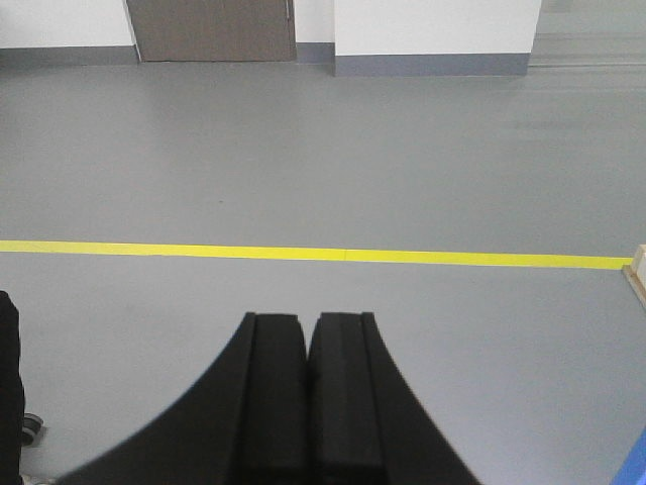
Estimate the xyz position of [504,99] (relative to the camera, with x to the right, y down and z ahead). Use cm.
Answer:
(89.5, -55.6, 231.3)

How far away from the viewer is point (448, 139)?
2.029m

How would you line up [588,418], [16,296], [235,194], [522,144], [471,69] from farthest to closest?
1. [471,69]
2. [522,144]
3. [235,194]
4. [16,296]
5. [588,418]

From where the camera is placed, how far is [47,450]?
40.79 inches

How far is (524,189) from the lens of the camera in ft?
5.606

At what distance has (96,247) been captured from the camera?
158.0cm

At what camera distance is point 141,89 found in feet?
8.792

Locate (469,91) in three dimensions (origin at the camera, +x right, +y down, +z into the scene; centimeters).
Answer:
(76.9, -61.9, 241.1)

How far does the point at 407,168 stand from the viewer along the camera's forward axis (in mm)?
1866

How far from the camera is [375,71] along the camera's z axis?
103.38 inches

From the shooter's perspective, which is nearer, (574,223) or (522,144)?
(574,223)

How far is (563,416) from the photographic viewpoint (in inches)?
40.54

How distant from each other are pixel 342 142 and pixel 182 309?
3.391 ft

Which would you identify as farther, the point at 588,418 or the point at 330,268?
the point at 330,268

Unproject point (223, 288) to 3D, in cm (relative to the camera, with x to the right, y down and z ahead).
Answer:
(-24.0, 19.0, 139.4)

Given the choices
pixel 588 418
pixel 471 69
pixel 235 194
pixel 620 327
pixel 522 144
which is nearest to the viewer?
pixel 588 418

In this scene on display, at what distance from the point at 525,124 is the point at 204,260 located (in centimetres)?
144.7

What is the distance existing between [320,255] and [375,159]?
0.607 m

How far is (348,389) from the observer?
0.318 ft

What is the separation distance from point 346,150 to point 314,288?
805 millimetres

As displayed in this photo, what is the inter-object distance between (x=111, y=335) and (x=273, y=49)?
2.063 metres

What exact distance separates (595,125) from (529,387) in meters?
1.405
